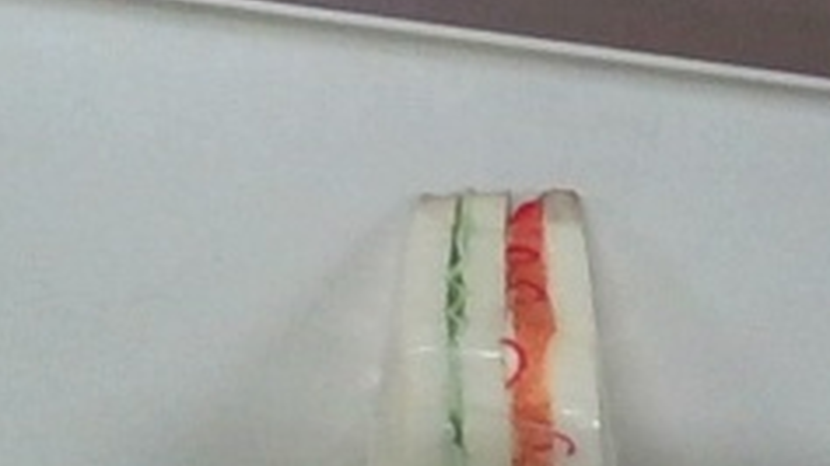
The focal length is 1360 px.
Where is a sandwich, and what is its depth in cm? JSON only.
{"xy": [488, 464], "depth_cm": 33.7}
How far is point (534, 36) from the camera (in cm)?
39.7
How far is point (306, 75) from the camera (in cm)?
38.8
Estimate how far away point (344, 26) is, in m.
0.390
